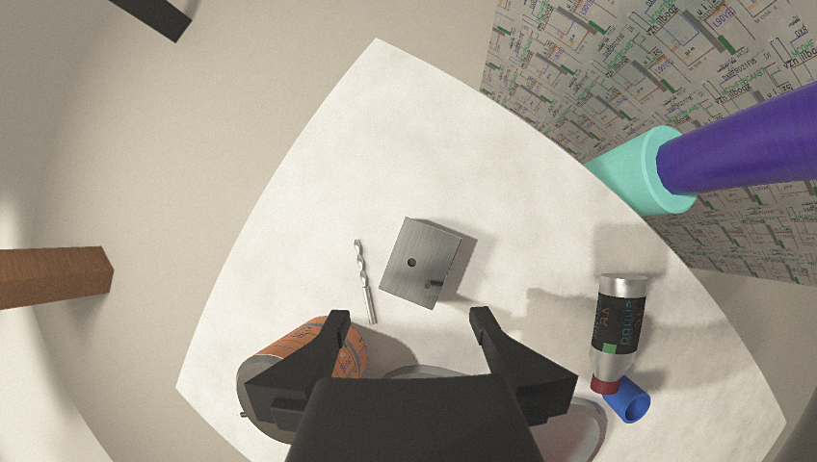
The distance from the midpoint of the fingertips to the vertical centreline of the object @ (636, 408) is 0.238 m.
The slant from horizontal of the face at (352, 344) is 90°.
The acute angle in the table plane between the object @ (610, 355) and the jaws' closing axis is 86°.
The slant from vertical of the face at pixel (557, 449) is 90°.
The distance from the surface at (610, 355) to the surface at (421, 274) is 0.178 m.
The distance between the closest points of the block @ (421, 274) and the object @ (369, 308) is 0.016 m.
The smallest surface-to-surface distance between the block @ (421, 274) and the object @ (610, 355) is 0.130 m.
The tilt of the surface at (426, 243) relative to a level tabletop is 0°.
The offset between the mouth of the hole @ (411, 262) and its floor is 0.013 m.
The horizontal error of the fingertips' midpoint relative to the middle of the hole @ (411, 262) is 0.022 m.
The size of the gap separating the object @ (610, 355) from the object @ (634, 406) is 0.006 m.
